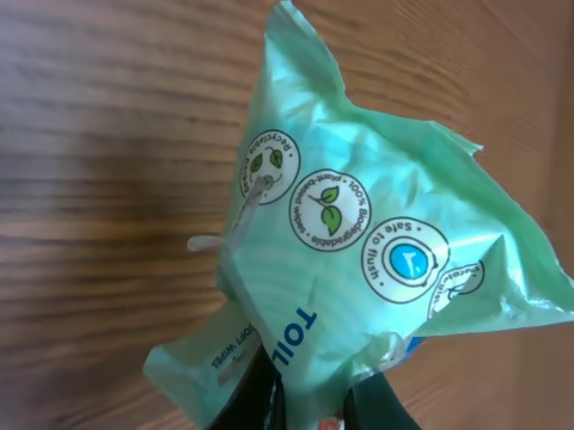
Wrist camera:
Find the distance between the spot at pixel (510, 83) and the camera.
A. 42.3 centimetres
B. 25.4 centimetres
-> A.
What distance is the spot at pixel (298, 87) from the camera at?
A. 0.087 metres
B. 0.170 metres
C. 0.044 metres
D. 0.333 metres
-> A.
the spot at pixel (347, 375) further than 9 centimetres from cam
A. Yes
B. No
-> B.
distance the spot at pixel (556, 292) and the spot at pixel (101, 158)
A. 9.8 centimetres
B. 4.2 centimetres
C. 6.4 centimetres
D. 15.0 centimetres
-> D.
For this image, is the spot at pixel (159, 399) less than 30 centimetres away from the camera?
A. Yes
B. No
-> A.
